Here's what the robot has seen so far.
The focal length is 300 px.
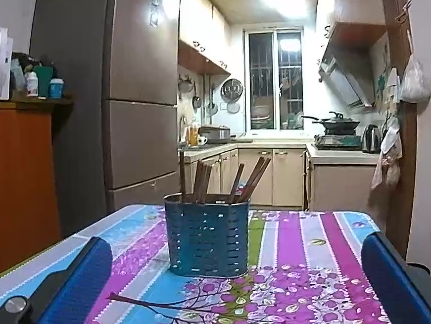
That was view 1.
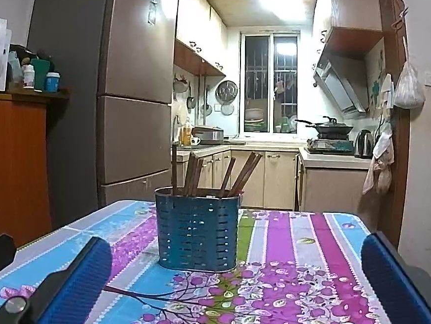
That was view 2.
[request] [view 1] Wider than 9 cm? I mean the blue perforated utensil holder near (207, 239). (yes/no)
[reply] Yes
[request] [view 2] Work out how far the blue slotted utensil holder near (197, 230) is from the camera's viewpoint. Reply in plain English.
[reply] I'd estimate 51.1 cm.
